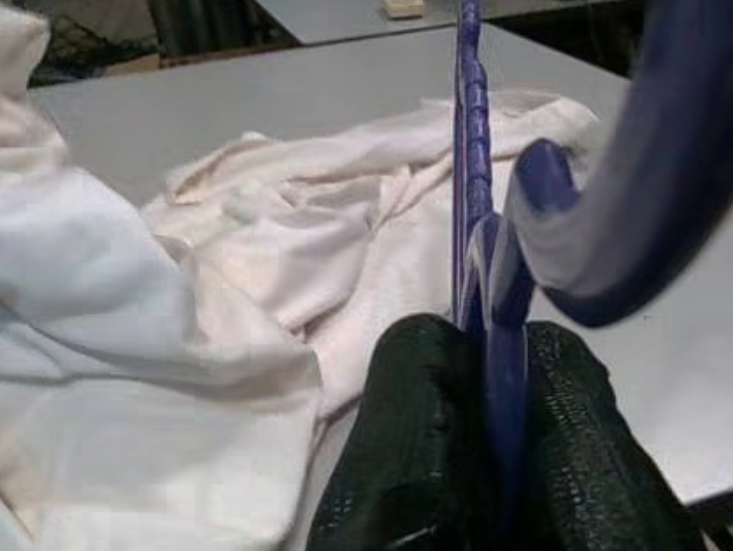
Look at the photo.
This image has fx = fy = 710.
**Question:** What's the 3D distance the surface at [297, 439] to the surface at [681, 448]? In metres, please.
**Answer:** ~0.124 m

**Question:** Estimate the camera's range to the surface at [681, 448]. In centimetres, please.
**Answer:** ~22.3 cm

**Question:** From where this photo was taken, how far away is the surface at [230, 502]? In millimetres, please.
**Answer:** ~196 mm

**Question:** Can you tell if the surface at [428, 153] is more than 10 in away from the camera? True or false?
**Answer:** true

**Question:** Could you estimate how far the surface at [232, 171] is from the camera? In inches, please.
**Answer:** ~17.2 in

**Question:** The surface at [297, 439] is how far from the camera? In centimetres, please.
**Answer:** ~22.0 cm

